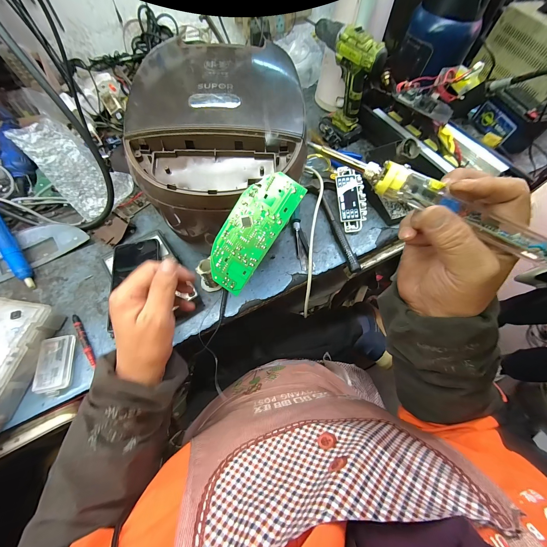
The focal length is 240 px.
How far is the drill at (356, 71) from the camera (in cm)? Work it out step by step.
Endpoints: (329, 19), (335, 148)
Physical size ~ 32.8 cm
Size in pixels = sqrt((335 - 329)**2 + (148 - 19)**2) = 129 px
Depth = focal length * physical size / size in pixels = 240 * 32.8 / 129 = 61.0 cm
